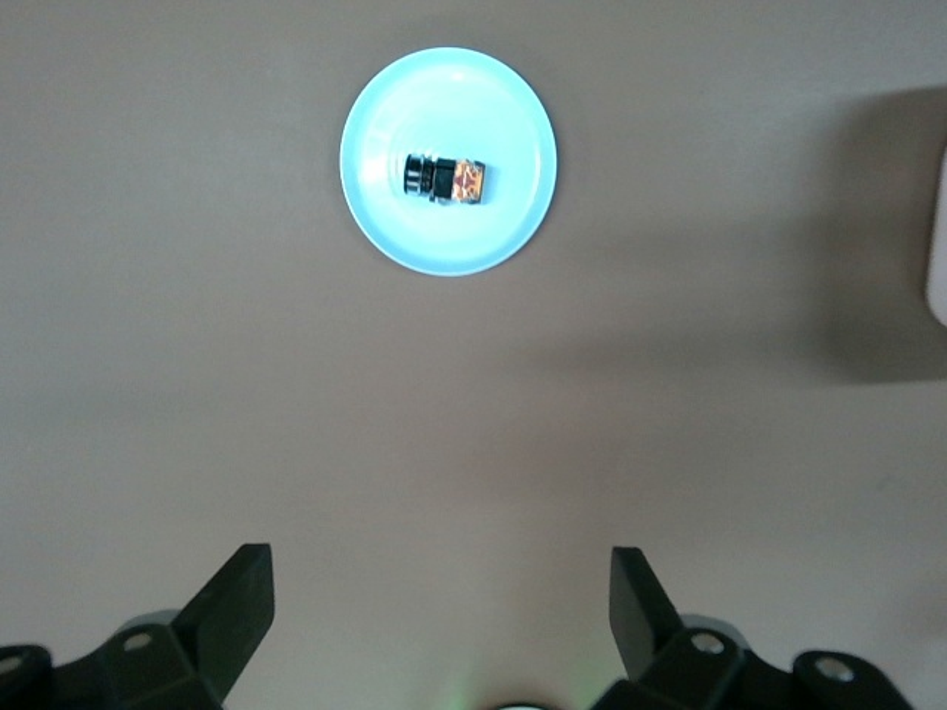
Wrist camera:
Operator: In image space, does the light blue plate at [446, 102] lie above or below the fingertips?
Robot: Above.
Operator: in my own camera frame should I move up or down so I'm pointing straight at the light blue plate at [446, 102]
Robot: Up.
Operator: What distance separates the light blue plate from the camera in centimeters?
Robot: 48.7 centimeters.
